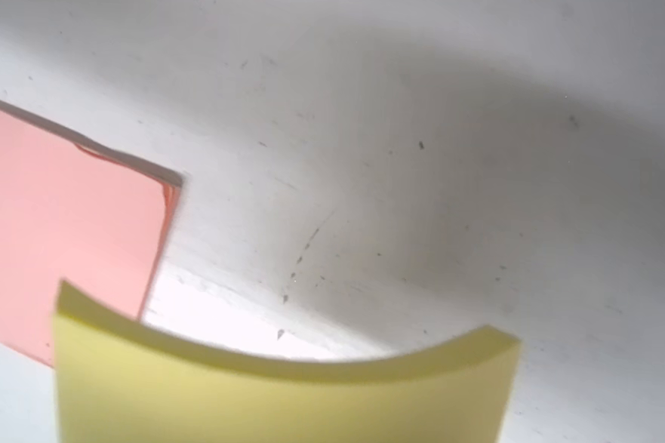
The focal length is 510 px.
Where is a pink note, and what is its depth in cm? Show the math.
Location: (62, 207)
Opposite edges: (18, 350), (85, 138)
Size in pixels = √((85 − 18)² + (350 − 138)²) = 222 px
Real size ≈ 7.9 cm
Depth = focal length × real size ÷ size in pixels = 510 × 7.9 ÷ 222 = 18.1 cm
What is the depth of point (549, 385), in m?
0.16
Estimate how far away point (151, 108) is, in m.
0.17
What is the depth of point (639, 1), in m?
0.14
